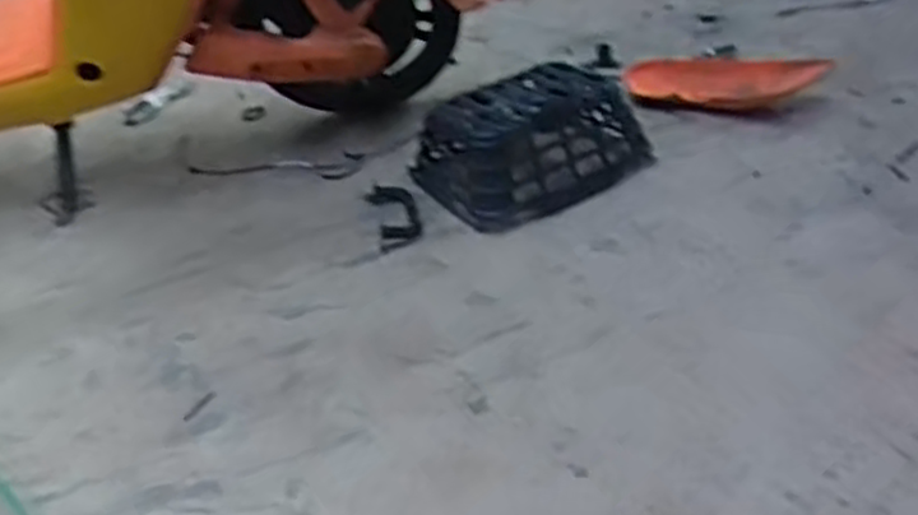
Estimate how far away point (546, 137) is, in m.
1.430
